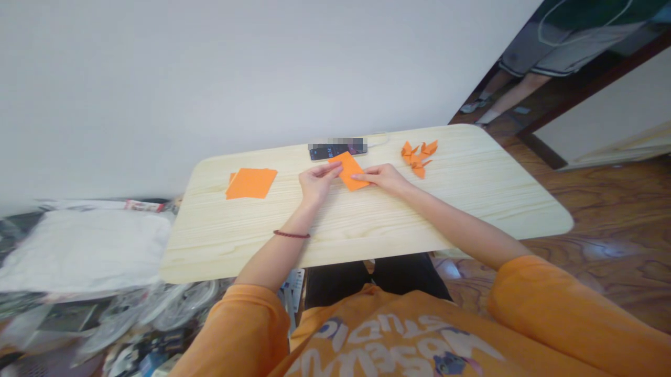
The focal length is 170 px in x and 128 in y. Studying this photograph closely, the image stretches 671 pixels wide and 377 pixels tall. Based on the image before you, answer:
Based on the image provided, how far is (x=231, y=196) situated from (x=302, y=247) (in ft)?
0.79

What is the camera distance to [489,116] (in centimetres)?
121.3

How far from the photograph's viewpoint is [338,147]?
17.20 inches

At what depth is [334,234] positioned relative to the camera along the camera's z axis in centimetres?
32.0

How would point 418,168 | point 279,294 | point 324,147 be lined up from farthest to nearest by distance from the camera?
1. point 279,294
2. point 324,147
3. point 418,168

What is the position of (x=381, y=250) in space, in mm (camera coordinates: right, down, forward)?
(78, 145, 302)

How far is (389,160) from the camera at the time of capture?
1.377 feet

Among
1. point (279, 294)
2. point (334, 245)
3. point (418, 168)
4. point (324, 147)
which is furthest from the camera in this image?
point (279, 294)

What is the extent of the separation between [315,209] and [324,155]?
0.21 metres

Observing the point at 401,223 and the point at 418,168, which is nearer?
the point at 401,223

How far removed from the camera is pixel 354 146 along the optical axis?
1.385 feet

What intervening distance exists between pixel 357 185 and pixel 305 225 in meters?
0.15

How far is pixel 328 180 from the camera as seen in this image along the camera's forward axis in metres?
0.32

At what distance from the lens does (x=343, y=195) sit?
367 mm

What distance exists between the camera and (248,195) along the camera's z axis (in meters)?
0.39

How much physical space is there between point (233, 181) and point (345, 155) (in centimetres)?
29.6

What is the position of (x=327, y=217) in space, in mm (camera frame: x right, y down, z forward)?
(-24, 76, 342)

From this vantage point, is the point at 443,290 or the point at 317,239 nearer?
the point at 317,239

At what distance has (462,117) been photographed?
4.949 ft

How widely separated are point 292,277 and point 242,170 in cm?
85.7

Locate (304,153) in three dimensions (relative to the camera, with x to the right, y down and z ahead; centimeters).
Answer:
(-9.0, -13.1, 44.3)

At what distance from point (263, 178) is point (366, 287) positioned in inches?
17.10

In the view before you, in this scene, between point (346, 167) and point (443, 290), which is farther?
point (443, 290)
